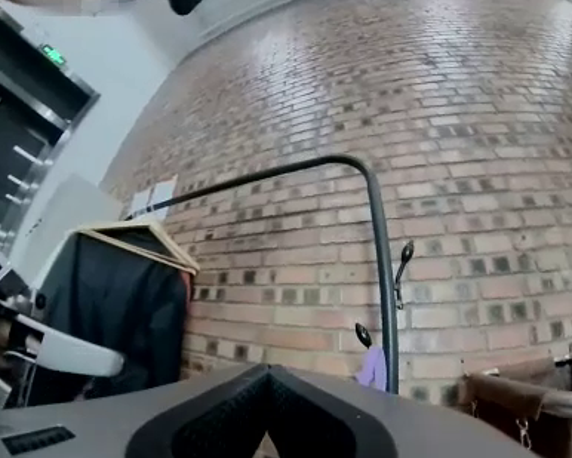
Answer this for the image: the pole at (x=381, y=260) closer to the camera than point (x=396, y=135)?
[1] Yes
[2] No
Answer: 1
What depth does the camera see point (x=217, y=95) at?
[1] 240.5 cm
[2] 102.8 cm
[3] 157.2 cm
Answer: 3
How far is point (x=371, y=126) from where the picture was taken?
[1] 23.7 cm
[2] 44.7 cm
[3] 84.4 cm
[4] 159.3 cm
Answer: 3
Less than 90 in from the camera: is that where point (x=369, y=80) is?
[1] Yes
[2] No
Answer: 1
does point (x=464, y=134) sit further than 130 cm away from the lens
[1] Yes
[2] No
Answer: 2
